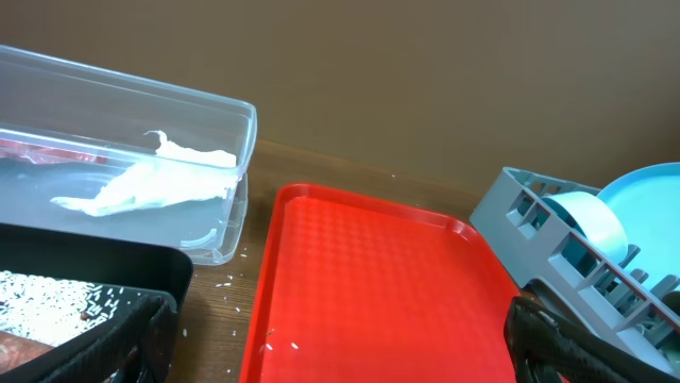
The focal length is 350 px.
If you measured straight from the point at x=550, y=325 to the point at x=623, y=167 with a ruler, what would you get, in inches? Looks like 32.3 in.
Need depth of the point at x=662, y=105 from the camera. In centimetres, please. Close to 63.1 cm.
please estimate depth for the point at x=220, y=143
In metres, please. Estimated at 0.438 m.
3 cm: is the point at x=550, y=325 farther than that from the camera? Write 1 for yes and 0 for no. 1
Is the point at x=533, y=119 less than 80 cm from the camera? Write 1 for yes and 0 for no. 1
